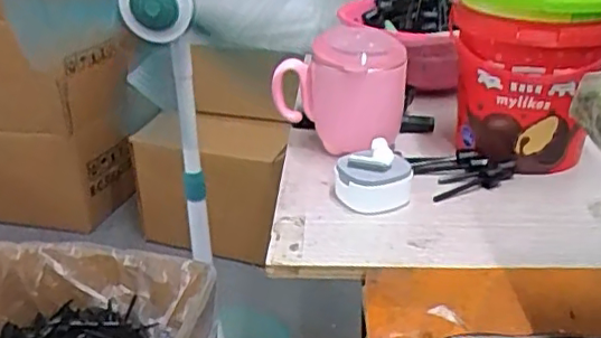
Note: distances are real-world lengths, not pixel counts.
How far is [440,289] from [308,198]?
0.14 meters

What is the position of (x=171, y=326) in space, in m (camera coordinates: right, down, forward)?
(-0.175, 0.214, 0.894)

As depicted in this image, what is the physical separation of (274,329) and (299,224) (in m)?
0.93

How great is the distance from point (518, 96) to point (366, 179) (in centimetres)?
14.2

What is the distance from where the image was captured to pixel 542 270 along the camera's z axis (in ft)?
1.34

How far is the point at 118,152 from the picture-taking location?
182.3 cm

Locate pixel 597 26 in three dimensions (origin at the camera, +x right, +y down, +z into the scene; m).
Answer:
(0.218, -0.105, 0.477)

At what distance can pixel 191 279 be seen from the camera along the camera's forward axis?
88.8 centimetres

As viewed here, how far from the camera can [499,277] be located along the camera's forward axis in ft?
1.32

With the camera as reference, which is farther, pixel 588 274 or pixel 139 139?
pixel 139 139

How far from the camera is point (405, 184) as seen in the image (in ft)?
1.60

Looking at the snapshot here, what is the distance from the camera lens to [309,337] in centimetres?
150.8

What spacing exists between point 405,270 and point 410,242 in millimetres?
35

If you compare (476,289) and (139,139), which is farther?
(139,139)

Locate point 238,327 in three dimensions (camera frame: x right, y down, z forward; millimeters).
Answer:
(-124, 319, 1318)

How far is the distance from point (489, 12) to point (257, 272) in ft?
4.00

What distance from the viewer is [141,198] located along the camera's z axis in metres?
1.81

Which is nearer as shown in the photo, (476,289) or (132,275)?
(476,289)

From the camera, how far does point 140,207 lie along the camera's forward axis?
1.84 meters

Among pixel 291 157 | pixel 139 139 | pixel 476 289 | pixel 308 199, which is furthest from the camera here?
pixel 139 139

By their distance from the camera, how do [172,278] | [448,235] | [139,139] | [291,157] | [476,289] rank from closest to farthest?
[476,289]
[448,235]
[291,157]
[172,278]
[139,139]

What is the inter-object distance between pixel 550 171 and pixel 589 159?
5.1cm

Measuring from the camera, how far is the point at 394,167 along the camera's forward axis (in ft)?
1.59
